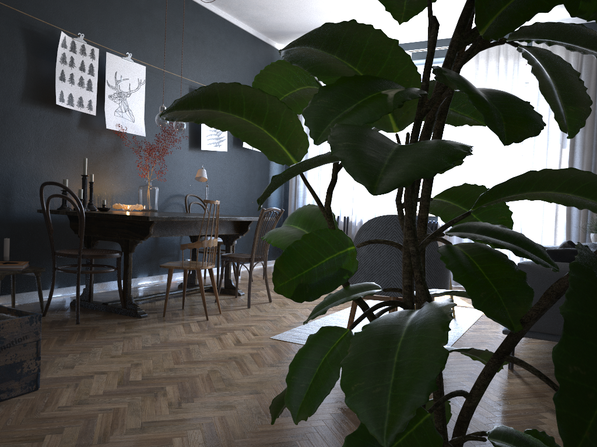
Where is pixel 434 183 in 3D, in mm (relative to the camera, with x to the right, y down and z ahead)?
(1720, -609, 6531)

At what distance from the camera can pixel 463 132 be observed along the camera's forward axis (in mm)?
5940

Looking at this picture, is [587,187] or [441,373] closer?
[587,187]

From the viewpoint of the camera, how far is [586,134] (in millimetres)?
5375

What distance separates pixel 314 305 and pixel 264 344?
1.37m

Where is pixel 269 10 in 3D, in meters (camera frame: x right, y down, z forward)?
(-0.33, -2.46, 5.73)

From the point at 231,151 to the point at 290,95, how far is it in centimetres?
519

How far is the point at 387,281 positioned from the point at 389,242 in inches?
85.3

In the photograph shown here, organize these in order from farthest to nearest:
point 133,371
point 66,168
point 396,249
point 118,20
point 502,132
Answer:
1. point 118,20
2. point 66,168
3. point 396,249
4. point 133,371
5. point 502,132

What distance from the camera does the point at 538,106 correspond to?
556 cm

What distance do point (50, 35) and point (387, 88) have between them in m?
4.16

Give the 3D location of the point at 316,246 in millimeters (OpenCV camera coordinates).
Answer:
(27, 22, 754)

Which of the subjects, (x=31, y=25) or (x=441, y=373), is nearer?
(x=441, y=373)

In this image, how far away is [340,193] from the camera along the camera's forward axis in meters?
6.77

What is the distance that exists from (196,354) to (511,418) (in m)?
1.59

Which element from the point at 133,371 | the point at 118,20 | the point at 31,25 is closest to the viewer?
the point at 133,371

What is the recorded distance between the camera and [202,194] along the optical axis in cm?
575

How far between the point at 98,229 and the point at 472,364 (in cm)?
272

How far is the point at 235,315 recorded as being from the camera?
384 cm

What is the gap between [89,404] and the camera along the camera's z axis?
2057 mm

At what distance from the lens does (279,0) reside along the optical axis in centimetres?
546

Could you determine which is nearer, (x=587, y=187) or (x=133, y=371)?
(x=587, y=187)

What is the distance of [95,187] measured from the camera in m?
4.48
